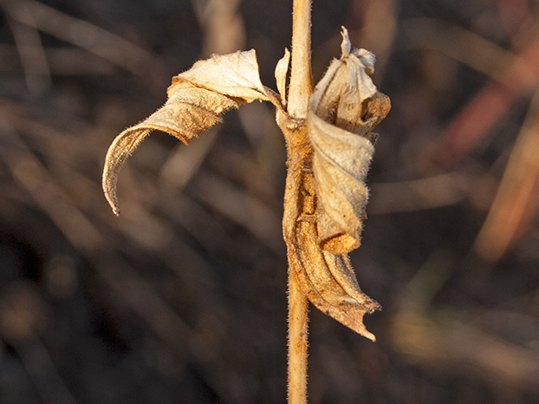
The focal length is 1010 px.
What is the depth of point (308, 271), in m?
0.199
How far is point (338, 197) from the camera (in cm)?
18.7
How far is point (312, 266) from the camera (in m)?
0.198
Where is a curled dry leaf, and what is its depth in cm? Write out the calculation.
Location: (332, 184)
Edges: (326, 314), (345, 29)
Size in the image = sqrt((345 - 326)^2 + (314 - 29)^2) = 286 px
Real size: about 5.5 cm
Distance from the camera = focal length * real size / size in the image = 1010 * 5.5 / 286 = 19.4 cm
